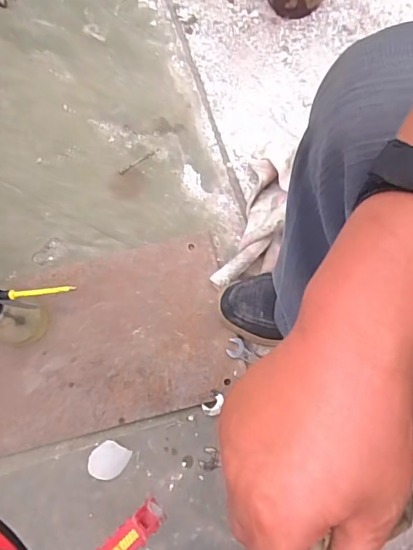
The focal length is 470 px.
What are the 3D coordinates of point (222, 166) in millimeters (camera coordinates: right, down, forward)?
(27, -179, 786)

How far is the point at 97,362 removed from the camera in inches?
27.24

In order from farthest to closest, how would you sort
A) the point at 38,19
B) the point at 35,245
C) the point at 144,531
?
the point at 38,19 > the point at 35,245 > the point at 144,531

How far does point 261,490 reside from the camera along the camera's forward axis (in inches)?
7.64

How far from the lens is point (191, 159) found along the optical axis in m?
0.80

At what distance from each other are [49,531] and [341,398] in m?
0.63

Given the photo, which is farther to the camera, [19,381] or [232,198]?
[232,198]

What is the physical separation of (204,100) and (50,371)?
0.55m

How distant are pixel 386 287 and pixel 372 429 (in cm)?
5.8

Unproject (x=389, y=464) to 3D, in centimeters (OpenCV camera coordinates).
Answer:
(7.5, 7.8, 18.6)

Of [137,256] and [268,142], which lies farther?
[268,142]

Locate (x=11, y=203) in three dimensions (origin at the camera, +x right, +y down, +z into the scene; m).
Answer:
(-0.326, -0.118, 0.788)

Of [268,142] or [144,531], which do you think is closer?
[144,531]

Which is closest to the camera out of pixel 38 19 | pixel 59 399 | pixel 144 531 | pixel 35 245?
pixel 144 531

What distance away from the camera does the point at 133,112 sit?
82.4cm

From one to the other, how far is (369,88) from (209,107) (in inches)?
24.68

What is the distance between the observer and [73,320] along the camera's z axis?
0.71 meters

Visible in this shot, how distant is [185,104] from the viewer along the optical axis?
848 millimetres

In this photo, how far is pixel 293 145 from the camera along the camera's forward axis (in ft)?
2.52

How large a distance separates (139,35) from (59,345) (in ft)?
1.95

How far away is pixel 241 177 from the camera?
769mm

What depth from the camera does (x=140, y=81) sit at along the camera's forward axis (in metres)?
0.86

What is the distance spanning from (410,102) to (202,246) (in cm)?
48.9
